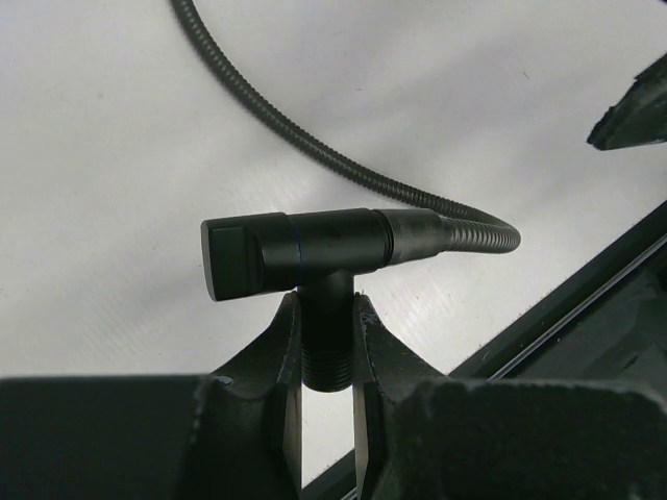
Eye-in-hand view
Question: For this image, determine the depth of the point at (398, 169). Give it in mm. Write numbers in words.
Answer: three hundred ten millimetres

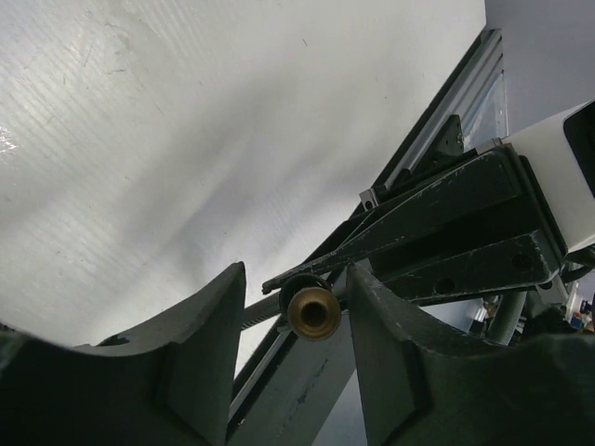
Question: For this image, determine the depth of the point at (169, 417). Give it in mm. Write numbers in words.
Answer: sixty-seven millimetres

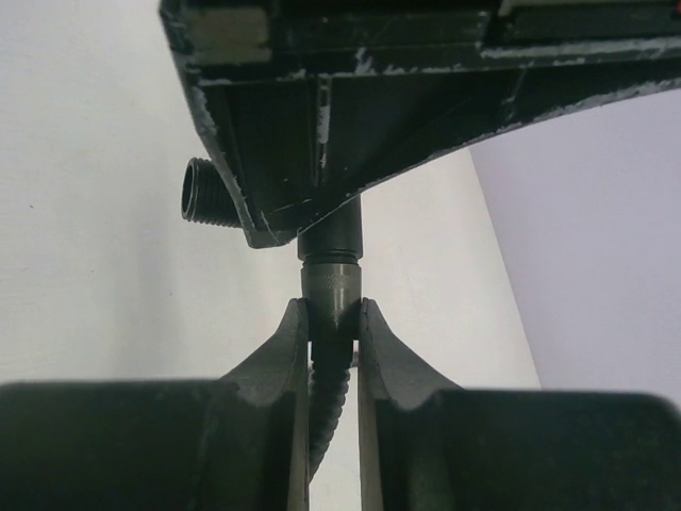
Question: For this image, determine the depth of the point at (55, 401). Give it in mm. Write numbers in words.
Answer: thirty-four millimetres

